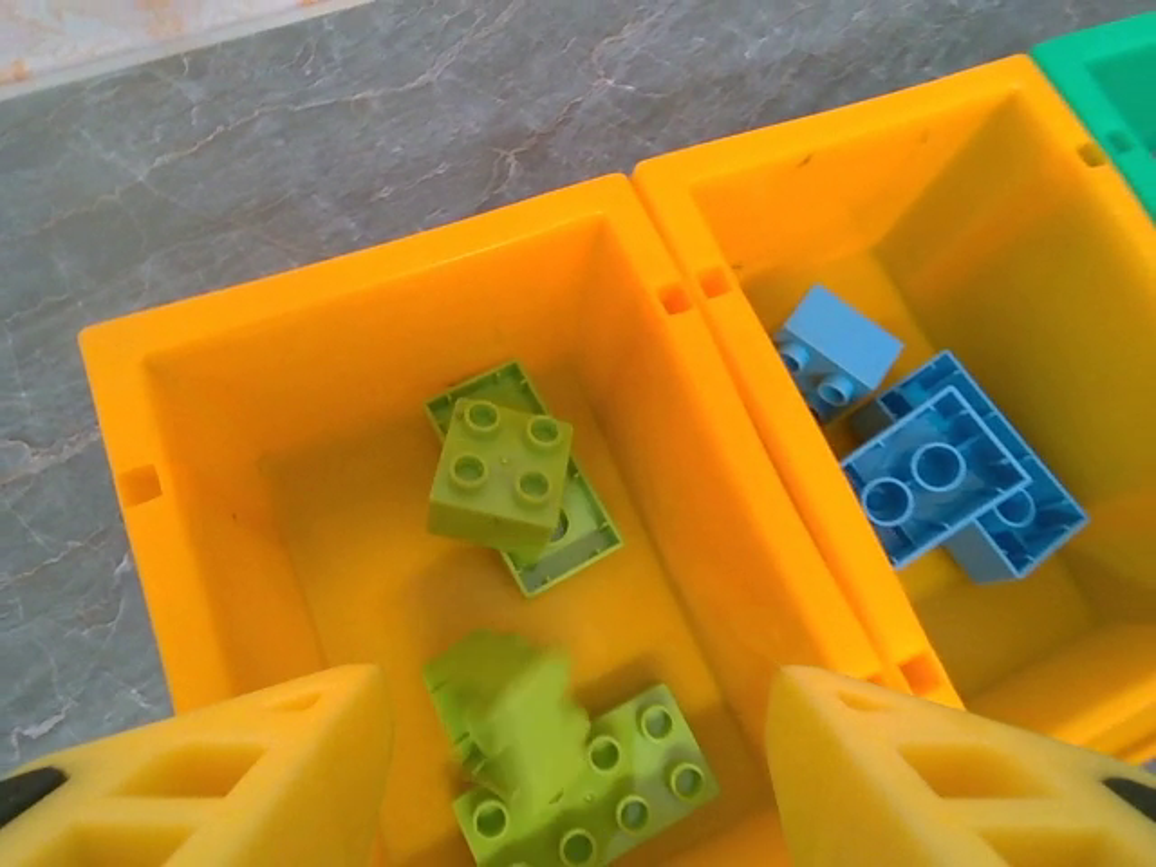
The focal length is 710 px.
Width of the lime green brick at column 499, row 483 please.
3.2 cm
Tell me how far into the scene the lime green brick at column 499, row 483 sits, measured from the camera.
17.9 cm
